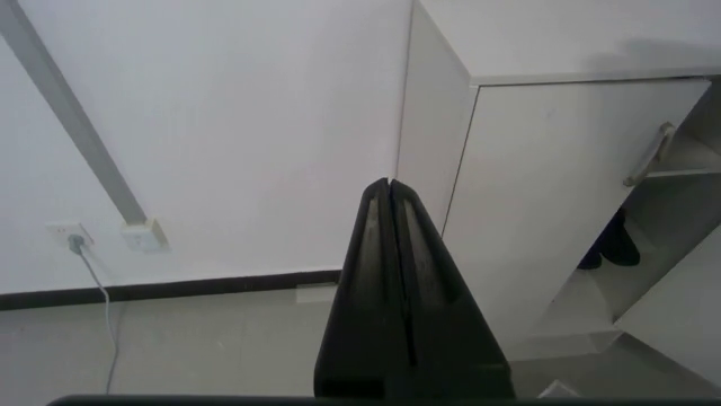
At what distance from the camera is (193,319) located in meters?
0.974

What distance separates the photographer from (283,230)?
872mm

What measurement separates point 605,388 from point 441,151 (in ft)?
2.726

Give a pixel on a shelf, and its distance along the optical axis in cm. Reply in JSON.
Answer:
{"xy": [580, 287], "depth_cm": 90.7}

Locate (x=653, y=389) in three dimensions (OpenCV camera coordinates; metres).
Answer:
(0.705, 0.435, 0.877)

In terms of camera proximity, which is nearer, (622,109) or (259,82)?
(622,109)

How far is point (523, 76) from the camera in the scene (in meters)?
0.332

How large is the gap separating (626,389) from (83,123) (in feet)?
4.176

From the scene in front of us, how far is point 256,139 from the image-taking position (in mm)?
689

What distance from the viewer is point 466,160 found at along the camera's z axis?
395 mm

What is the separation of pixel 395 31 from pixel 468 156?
0.944ft

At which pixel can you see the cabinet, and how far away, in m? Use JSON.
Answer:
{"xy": [434, 134], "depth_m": 0.468}

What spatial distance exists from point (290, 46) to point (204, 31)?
12.6cm

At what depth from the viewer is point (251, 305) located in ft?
3.287

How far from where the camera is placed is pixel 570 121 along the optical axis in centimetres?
37.2

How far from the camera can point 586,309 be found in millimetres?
872

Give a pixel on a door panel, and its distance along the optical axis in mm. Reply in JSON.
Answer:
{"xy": [541, 193], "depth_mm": 446}

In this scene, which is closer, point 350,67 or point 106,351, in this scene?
point 350,67

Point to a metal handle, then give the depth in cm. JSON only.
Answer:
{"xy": [651, 155], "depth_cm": 41.5}

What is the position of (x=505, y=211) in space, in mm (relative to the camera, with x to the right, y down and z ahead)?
(183, 5, 461)

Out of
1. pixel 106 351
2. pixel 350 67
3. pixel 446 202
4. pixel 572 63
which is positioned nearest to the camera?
pixel 572 63
